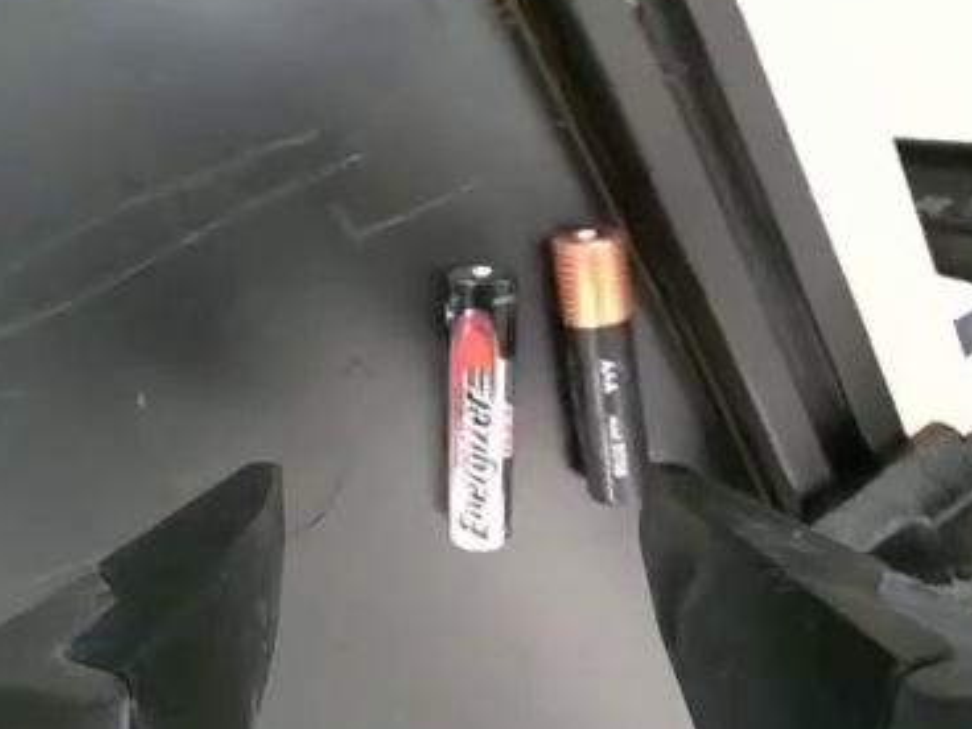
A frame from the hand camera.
- Tool tip moves 5 cm along its heading. Still short of the dark battery located at (592, 249) afterwards? (yes/no)
- No
- Which way to the dark battery located at (592, 249) from the tool tip, left or right?
- Right
- To aim straight at the dark battery located at (592, 249), how far up or down in the gripper frame should the gripper travel? Round it.
- Up by 3 cm
